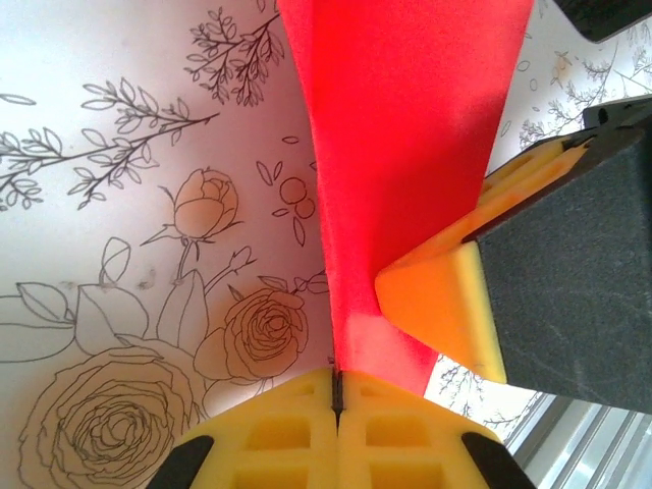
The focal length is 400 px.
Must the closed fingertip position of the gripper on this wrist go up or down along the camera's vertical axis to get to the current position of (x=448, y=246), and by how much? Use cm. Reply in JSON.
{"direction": "up", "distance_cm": 3.4}

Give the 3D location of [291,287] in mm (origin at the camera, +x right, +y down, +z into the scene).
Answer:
(-11, 13, 118)

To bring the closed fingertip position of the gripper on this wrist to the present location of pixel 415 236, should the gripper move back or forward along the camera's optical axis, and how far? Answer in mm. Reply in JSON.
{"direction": "forward", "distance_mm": 19}

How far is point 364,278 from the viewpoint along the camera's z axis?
11.1 cm

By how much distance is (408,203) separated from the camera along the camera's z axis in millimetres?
109

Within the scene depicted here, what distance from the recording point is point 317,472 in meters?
0.055

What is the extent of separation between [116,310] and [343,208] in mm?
60

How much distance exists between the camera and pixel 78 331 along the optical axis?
8.8 cm

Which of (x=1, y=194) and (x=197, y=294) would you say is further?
(x=197, y=294)

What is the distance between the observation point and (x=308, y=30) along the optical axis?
0.099 meters

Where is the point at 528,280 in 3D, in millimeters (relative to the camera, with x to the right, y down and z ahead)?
(41, 7, 82)

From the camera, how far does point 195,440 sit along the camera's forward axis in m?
0.062

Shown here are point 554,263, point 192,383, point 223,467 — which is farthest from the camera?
point 192,383

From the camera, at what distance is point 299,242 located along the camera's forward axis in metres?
0.119

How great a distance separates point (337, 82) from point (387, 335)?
0.235ft

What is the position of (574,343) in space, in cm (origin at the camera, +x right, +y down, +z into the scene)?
(5.2, 2.1, 8.3)

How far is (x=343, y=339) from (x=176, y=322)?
44mm

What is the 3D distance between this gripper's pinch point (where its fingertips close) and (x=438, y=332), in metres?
0.028

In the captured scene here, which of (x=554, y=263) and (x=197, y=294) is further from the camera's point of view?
(x=197, y=294)

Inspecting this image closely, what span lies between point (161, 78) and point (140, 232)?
3.8 cm

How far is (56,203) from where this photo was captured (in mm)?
85

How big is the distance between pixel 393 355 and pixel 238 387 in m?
0.046

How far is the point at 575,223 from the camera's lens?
0.077 metres

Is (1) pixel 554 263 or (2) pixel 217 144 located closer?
(1) pixel 554 263

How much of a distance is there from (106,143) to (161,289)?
3.7 centimetres

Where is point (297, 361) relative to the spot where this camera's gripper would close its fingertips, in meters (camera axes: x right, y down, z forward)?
(-0.011, 0.001, 0.026)

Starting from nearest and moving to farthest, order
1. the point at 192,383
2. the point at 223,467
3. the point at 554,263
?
the point at 223,467
the point at 554,263
the point at 192,383
